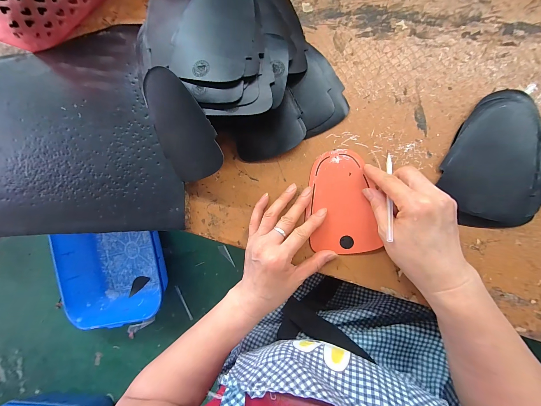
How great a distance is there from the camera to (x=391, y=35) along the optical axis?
0.966 feet

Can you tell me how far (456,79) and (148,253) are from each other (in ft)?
4.154

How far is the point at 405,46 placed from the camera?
291mm

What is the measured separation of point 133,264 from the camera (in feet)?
3.819

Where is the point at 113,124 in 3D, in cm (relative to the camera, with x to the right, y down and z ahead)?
(-24.0, -12.0, 35.3)

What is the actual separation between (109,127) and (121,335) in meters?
1.236

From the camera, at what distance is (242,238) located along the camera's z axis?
33.3 centimetres

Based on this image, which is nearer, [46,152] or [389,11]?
[389,11]

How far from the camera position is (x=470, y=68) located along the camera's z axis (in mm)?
276

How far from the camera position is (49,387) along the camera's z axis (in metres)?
1.216

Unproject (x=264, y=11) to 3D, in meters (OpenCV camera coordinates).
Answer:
(-0.008, -0.236, 0.285)

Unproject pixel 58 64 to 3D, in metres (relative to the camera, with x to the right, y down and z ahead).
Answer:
(-0.349, -0.229, 0.381)

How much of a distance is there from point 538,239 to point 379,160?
19.3cm

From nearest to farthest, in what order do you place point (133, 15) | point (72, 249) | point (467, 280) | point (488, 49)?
point (467, 280), point (488, 49), point (133, 15), point (72, 249)

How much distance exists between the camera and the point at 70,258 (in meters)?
1.110

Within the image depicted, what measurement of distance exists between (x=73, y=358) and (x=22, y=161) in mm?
1430

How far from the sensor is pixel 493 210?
259 mm

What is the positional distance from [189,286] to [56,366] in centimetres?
93.2

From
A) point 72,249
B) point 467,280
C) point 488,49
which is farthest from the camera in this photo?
point 72,249

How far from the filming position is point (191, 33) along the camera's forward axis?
0.271 metres

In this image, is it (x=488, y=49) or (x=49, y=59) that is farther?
(x=49, y=59)

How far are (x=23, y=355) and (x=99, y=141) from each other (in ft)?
5.704

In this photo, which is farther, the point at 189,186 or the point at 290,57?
the point at 189,186
